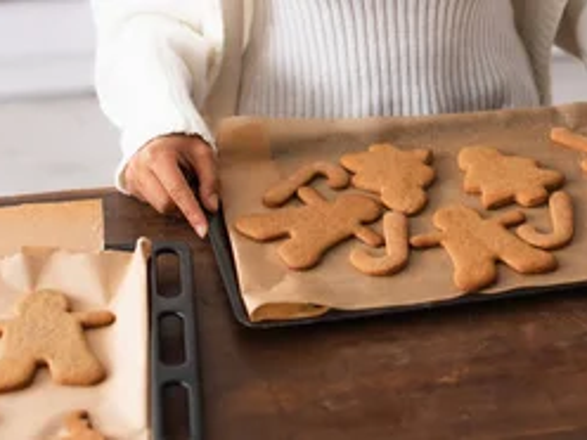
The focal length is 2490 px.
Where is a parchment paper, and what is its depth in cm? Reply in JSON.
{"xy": [441, 136], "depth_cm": 214.3}
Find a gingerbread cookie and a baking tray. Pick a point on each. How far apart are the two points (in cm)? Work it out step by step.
Gingerbread cookie: at (313, 225), depth ≈ 197.9 cm
Baking tray: at (342, 315), depth ≈ 187.4 cm
Difference across the image ≈ 7.3 cm
Depth difference = 197.9 − 187.4 = 10.5 cm
Distance = √(difference across the image² + depth difference²) = √(7.3² + 10.5²) = 12.8 cm
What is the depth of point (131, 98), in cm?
212.7
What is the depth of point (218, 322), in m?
1.879
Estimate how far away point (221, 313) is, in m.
1.892
